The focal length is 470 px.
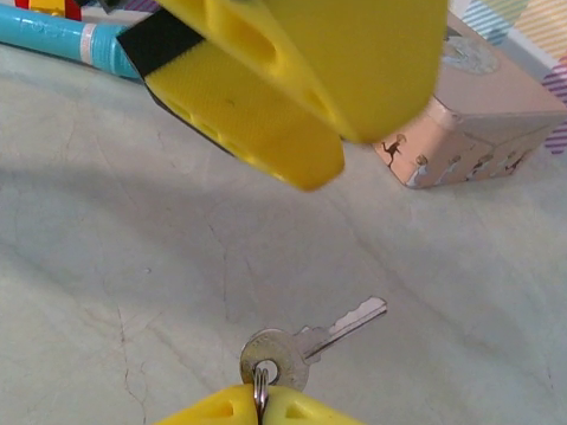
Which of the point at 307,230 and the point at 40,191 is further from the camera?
the point at 307,230

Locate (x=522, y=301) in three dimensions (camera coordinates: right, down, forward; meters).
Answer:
(0.201, 0.075, 0.400)

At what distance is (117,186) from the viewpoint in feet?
1.155

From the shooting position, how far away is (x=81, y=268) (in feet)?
0.961

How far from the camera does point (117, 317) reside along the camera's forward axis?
277 millimetres

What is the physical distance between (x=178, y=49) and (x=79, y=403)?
19.5 centimetres

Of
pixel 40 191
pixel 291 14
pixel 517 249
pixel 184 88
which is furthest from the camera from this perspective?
pixel 517 249

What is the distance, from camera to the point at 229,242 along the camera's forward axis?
1.140 feet

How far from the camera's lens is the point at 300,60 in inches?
2.53

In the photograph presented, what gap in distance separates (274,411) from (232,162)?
1.134 feet

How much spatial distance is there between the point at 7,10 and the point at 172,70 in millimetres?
378

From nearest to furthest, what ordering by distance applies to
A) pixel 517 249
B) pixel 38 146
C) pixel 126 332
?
pixel 126 332, pixel 38 146, pixel 517 249

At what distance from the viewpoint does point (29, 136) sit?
0.360 metres

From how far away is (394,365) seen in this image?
0.316 m

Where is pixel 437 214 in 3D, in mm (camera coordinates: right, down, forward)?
(144, 3, 448)

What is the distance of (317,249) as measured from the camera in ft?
1.215

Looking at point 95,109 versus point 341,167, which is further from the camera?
point 95,109

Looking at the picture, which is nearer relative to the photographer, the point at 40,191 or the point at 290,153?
the point at 290,153

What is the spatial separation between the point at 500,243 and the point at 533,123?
0.123 meters

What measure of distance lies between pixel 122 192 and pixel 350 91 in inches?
12.20

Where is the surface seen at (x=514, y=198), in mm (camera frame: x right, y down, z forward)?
(245, -14, 511)

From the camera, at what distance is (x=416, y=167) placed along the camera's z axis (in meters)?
0.449

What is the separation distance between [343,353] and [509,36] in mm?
562
